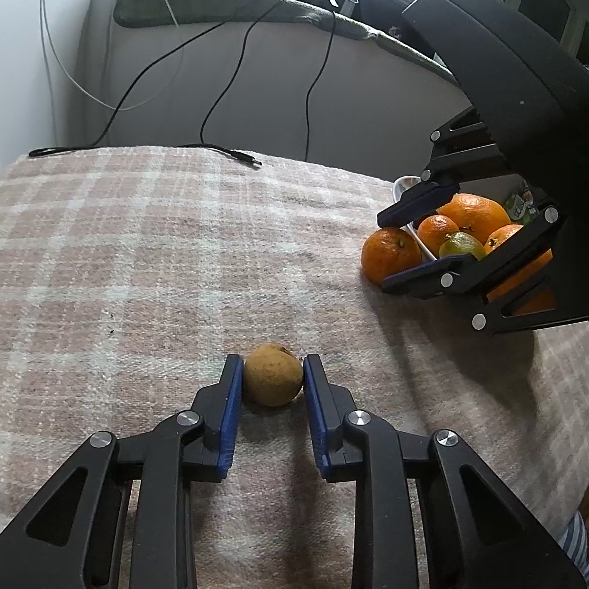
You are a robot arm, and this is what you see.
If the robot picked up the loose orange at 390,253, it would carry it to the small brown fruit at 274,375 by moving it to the left in the frame.
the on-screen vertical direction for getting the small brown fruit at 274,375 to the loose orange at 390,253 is up
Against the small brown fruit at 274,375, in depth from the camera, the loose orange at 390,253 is farther.
